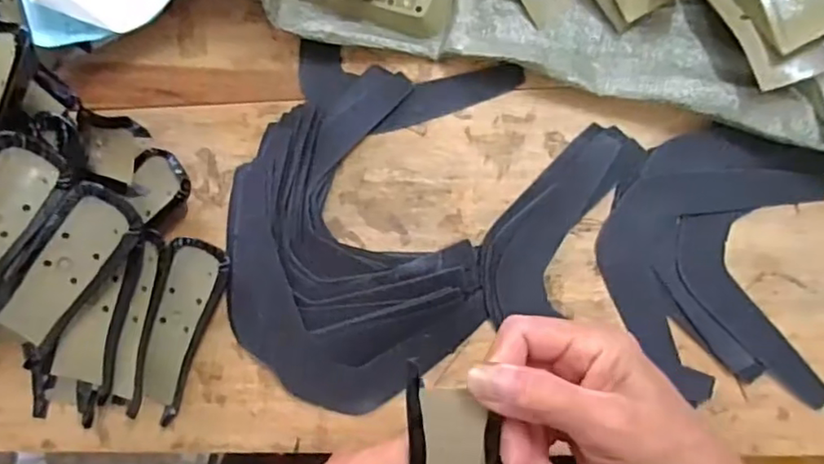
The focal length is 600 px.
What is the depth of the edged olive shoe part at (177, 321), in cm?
39.1
